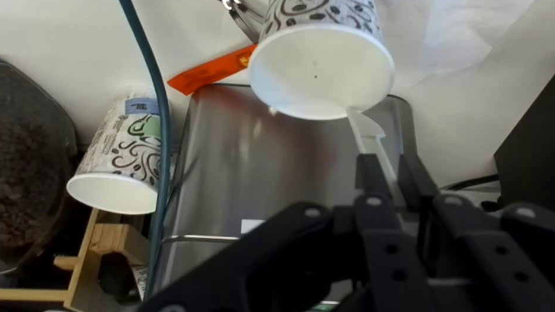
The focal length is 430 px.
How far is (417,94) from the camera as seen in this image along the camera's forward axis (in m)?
0.444

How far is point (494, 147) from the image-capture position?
52.8 centimetres

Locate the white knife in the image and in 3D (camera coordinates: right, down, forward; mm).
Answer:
(370,133), at (37, -9, 172)

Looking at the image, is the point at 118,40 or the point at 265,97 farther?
the point at 118,40

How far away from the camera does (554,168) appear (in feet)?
1.326

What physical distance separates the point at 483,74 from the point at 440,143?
0.133 meters

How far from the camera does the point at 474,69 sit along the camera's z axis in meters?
0.405

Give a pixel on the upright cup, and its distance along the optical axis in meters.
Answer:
(322, 3), 0.234 meters

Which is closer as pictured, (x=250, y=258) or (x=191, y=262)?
(x=250, y=258)

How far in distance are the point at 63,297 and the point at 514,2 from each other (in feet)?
1.695

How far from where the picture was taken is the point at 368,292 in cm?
8.8

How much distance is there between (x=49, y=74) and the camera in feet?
1.514

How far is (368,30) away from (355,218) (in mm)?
143

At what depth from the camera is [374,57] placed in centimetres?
23.2

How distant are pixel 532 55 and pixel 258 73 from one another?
0.283m

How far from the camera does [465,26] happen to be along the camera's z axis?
0.354 metres

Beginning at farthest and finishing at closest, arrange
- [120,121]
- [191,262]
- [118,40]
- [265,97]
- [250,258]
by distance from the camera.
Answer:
1. [120,121]
2. [118,40]
3. [191,262]
4. [265,97]
5. [250,258]

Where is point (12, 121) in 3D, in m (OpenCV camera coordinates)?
(-0.257, -0.034, 0.440)

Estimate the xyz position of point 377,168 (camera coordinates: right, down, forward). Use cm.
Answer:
(3.6, 0.4, 15.1)
